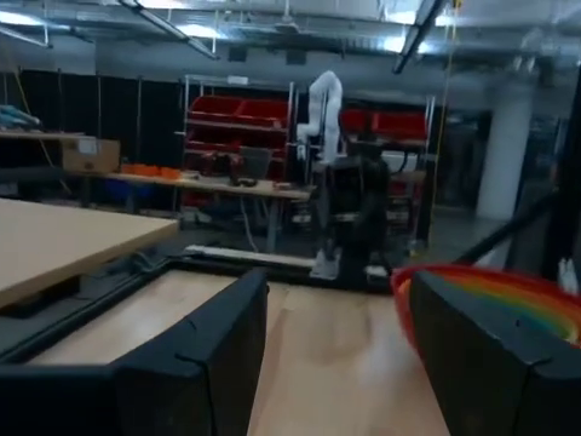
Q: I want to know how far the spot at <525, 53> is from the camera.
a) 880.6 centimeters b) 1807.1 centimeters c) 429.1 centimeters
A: c) 429.1 centimeters
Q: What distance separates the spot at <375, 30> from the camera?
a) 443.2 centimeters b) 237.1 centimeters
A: a) 443.2 centimeters
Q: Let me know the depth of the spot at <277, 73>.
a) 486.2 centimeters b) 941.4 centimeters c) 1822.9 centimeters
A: a) 486.2 centimeters
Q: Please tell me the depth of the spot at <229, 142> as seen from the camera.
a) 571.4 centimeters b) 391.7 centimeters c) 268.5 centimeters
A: b) 391.7 centimeters
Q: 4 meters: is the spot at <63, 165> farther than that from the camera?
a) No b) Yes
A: a) No
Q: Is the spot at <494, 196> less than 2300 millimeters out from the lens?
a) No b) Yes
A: a) No
